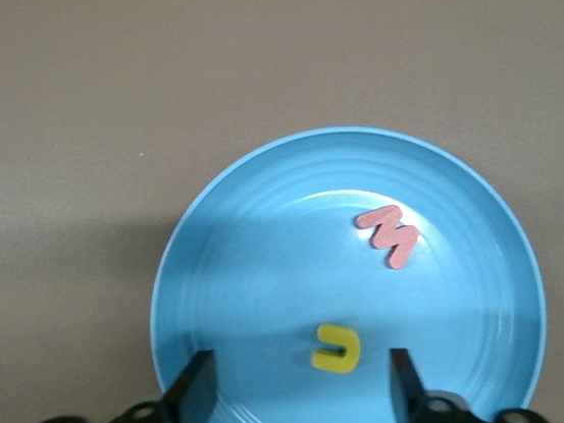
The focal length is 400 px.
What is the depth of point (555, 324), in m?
0.223
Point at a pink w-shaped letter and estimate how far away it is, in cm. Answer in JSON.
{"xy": [389, 236], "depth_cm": 21.1}
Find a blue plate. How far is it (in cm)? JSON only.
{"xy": [268, 260], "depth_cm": 21.2}
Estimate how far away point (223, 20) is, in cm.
21.8
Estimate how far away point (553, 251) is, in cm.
22.3
